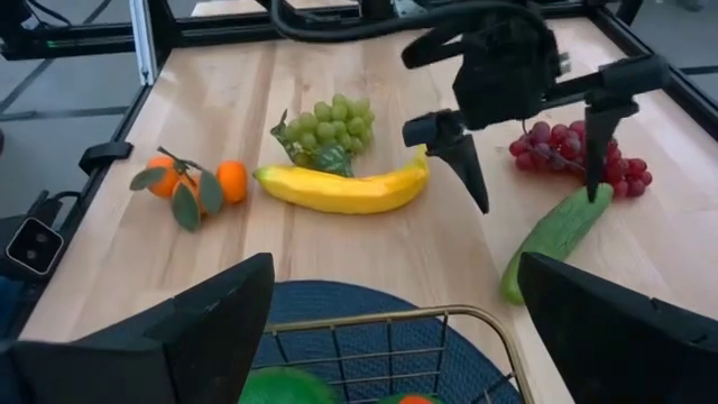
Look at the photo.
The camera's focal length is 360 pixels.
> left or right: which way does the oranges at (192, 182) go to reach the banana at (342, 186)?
Right.
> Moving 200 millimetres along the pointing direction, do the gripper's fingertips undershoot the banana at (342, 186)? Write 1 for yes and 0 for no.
1
